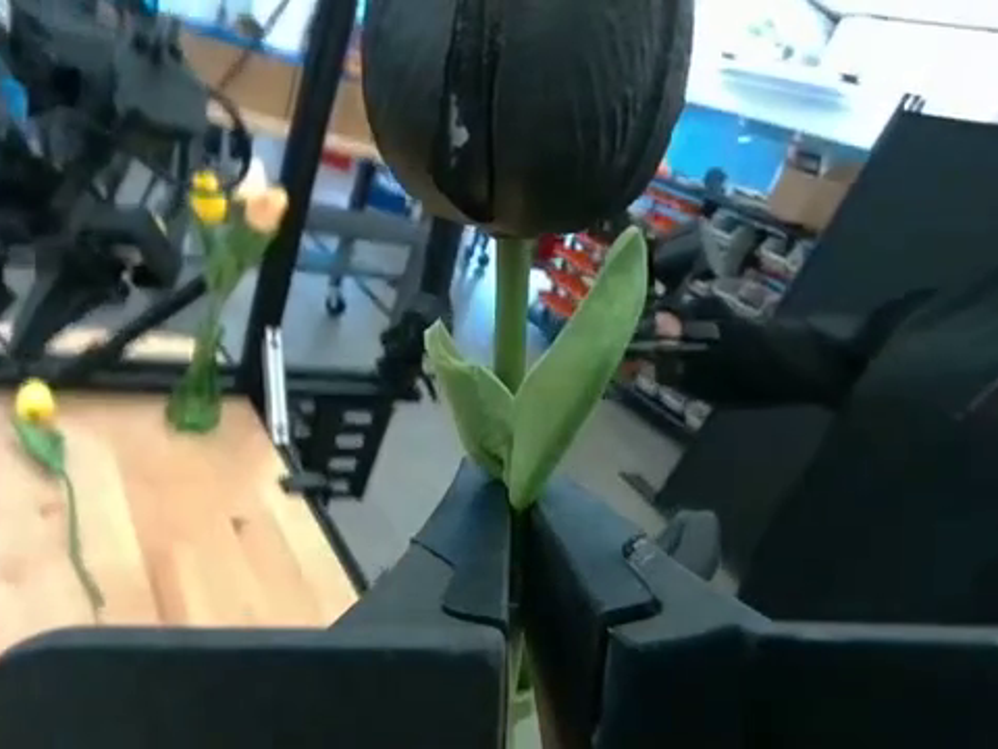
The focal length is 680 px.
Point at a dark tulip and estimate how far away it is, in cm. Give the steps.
Position in the image: (524, 105)
Edge pixels: (369, 118), (678, 118)
Size in pixels = 678 - 369 = 309 px
True size ~ 4.1 cm
Distance = focal length * true size / size in pixels = 680 * 4.1 / 309 = 9.0 cm
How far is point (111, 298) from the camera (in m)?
0.45
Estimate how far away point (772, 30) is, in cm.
424.5
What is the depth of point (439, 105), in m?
0.08
